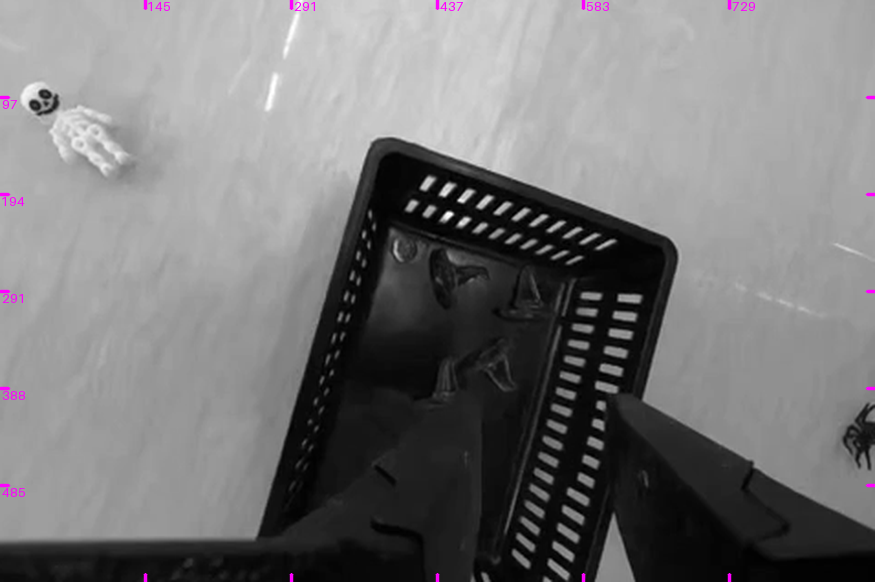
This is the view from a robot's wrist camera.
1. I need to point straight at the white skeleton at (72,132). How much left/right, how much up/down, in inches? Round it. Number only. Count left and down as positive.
(6, -2)
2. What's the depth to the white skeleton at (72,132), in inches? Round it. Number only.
8
